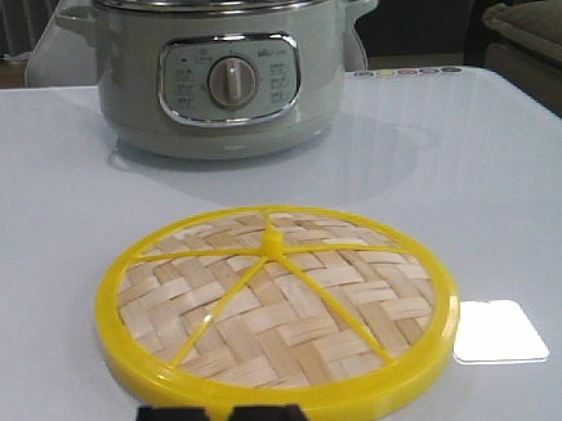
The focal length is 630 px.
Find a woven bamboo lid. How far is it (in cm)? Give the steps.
Position in the image: (315, 309)
Edges: (96, 313), (456, 322)
Size in pixels = √((456 - 96)² + (322 - 313)²) = 360 px
True size ≈ 20.8 cm
Depth = focal length · true size / size in pixels = 630 · 20.8 / 360 = 36.4 cm
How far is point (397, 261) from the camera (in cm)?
39.8
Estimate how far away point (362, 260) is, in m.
0.389
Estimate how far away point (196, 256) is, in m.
0.403
